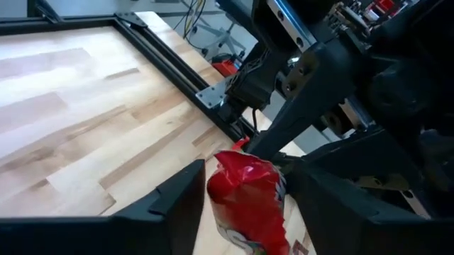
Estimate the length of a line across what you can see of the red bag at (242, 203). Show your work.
Actual size: about 3.0 cm
Edge pixels: (212, 205), (283, 201)
Size in the image = sqrt((283 - 212)^2 + (205 - 201)^2) = 71 px
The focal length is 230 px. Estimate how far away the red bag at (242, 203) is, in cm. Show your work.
Depth = focal length * actual size / size in the image = 230 * 3.0 / 71 = 9.7 cm
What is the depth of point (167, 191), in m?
0.07
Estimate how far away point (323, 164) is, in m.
0.11
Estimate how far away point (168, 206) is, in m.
0.06
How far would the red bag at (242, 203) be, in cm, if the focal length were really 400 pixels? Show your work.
Depth = focal length * actual size / size in the image = 400 * 3.0 / 71 = 16.9 cm
